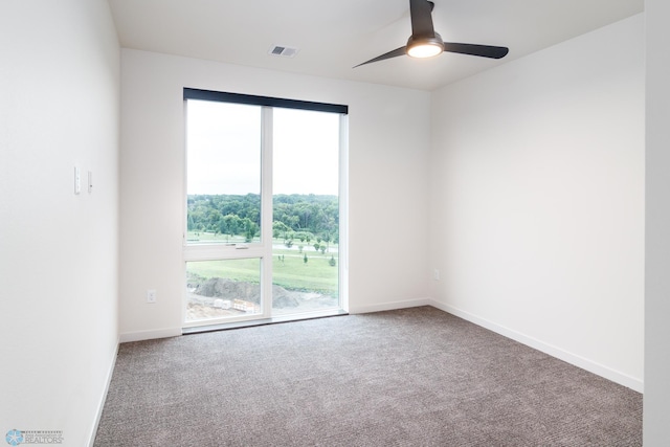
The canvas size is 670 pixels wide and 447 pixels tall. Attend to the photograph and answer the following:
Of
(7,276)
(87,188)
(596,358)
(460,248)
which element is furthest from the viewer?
(460,248)

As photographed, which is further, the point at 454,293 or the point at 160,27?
the point at 454,293

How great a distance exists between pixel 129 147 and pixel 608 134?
3976 millimetres

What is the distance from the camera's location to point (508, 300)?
3877mm

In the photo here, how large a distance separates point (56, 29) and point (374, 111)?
359 centimetres

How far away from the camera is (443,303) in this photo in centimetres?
476

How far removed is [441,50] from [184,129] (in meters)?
2.53

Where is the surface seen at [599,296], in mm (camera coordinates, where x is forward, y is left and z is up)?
(3074, -2047, -567)

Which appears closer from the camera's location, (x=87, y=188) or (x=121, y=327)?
(x=87, y=188)

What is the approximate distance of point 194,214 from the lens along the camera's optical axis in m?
4.00

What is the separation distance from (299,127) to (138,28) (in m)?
1.81

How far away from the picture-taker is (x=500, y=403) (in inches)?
101

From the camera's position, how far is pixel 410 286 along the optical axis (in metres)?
4.91

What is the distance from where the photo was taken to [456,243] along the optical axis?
4547 millimetres

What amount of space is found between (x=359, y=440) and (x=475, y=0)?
285 centimetres

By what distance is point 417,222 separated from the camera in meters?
4.93

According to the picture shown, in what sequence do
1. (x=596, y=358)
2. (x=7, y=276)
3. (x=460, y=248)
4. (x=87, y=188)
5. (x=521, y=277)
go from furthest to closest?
(x=460, y=248), (x=521, y=277), (x=596, y=358), (x=87, y=188), (x=7, y=276)

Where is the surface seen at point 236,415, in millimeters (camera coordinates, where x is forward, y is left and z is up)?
(2430, 605, -1172)

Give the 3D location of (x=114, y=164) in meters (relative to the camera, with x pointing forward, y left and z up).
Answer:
(3.18, 1.76, 0.47)

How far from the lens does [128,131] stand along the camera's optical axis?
3.59 metres

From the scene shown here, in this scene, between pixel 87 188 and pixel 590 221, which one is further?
pixel 590 221

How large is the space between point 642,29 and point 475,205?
200 cm

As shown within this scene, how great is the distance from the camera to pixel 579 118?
3.21 m
